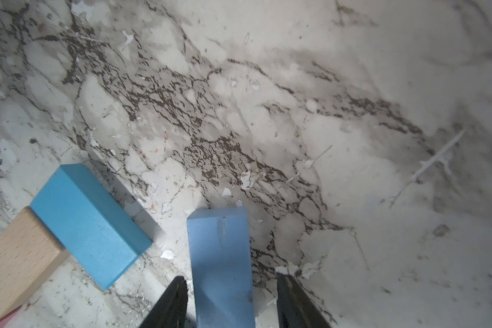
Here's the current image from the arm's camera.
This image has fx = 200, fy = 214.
Prompt: Left/right offset of the duller blue rectangular block at x=220, y=270 with respect to the end effector, in m? Just the number. Use signs: + is right.
Response: -0.004

Prompt: How far is the duller blue rectangular block at x=220, y=270 from where the picture was taken, in m? Just the number.
Response: 0.093

Prompt: How far vertically does the duller blue rectangular block at x=220, y=270 sit from the gripper's forward line, in the gripper's own frame, in m? Just the number. Count up as positive.
Response: 0.009

